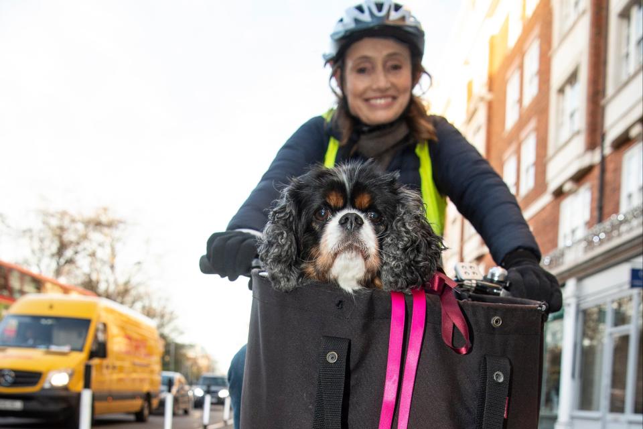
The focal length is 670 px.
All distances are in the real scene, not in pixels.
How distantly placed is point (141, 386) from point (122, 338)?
2.60 meters

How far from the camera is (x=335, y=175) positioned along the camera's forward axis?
7.06ft

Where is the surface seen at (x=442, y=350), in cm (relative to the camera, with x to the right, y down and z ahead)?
(30, 34, 166)

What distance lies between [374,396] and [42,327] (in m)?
15.2

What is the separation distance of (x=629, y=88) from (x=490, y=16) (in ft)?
56.8

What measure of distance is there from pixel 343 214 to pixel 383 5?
130 centimetres

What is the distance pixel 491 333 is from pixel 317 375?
454 millimetres

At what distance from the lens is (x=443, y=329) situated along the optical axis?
1659 millimetres

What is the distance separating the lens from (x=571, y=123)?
61.3 ft

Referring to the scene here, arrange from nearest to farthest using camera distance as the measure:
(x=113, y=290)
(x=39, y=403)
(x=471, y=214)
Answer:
1. (x=471, y=214)
2. (x=39, y=403)
3. (x=113, y=290)

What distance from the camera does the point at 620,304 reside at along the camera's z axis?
13.7 metres

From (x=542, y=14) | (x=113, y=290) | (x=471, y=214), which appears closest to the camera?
(x=471, y=214)

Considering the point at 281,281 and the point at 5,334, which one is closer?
the point at 281,281

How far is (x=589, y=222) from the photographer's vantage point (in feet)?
54.0

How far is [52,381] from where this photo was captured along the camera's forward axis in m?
13.6

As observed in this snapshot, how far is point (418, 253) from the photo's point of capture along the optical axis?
1.87m

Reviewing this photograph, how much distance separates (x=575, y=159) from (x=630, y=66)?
9.61ft

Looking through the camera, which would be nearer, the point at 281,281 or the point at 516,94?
the point at 281,281

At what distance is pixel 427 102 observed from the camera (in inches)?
127

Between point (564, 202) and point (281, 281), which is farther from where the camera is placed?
point (564, 202)

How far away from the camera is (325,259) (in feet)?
6.58

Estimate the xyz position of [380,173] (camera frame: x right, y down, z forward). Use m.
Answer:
(0.19, -0.13, 2.21)

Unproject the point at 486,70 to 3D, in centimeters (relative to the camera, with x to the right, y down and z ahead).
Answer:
(753, -655, 3072)
